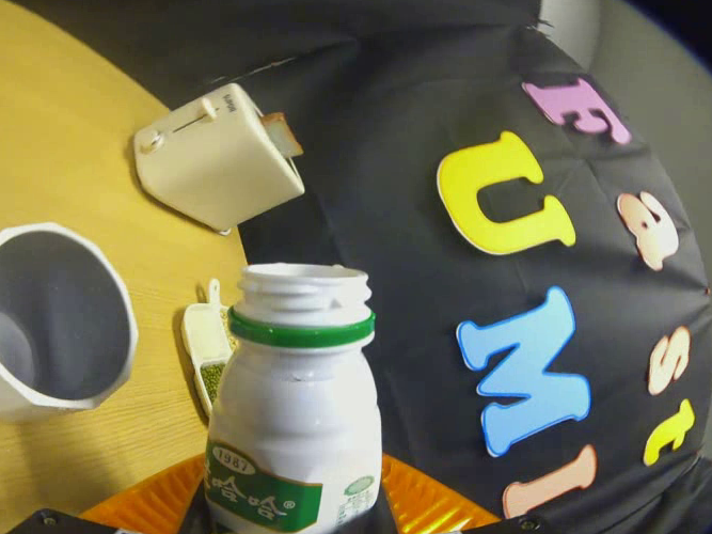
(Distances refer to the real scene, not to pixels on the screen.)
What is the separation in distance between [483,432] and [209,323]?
0.641m

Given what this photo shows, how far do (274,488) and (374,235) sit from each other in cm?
72.4

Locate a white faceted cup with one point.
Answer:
[36, 330]

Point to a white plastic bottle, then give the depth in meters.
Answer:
(294, 433), 0.077 meters

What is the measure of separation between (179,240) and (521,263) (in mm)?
700

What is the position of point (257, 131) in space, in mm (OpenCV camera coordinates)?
(-108, -189, 379)

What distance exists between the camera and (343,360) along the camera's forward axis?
0.282ft

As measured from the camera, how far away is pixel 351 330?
0.278 ft

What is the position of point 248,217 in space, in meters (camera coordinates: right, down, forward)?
(-0.173, -0.098, 0.554)

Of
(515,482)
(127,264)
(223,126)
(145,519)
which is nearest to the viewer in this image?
(145,519)

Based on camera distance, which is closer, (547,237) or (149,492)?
(149,492)

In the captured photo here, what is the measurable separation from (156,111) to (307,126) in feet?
1.297

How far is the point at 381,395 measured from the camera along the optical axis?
69.4 cm

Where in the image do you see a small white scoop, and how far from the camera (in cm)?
[208, 347], 34.9 cm

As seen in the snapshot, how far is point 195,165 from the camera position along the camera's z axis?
370 millimetres

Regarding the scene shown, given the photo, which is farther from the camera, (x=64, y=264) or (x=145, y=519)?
(x=64, y=264)

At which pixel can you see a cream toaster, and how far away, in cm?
(216, 157), 37.4 cm

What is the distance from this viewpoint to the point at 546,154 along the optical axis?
0.826 metres

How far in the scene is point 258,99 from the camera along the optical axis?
2.962 ft

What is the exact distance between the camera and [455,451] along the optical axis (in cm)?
65.6

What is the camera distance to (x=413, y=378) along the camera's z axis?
2.297ft
